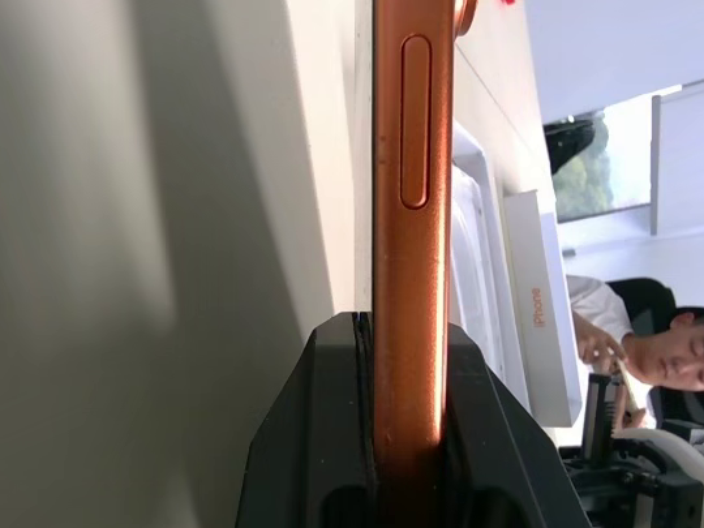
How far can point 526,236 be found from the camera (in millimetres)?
410

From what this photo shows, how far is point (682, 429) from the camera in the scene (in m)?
0.32

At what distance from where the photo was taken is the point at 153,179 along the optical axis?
0.10 meters

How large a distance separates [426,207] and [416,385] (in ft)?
0.07

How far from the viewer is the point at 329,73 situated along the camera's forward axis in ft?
0.56

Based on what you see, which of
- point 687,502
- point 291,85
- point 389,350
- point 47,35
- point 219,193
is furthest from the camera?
point 687,502

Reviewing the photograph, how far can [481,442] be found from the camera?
0.199 ft

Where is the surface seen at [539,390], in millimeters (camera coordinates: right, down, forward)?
(145, 98, 398)

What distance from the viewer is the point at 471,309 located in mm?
282

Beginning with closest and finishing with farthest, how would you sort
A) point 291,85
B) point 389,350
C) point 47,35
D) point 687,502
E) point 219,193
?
point 389,350, point 47,35, point 219,193, point 291,85, point 687,502

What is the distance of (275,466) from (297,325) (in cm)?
7.3

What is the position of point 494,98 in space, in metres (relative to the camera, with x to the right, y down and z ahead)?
(0.124, -0.144, 0.454)

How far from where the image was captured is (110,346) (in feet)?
0.27

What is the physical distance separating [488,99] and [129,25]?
36.9 cm

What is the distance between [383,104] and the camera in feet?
0.21

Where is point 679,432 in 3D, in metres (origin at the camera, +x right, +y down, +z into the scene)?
(0.201, 0.104, 0.315)

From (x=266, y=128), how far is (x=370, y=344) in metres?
0.08

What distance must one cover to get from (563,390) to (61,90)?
0.40 metres

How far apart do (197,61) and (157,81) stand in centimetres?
1.6

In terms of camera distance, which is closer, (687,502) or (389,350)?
(389,350)

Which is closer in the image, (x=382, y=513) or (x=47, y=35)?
(x=382, y=513)

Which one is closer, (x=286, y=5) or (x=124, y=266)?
(x=124, y=266)

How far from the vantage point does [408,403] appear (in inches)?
2.44
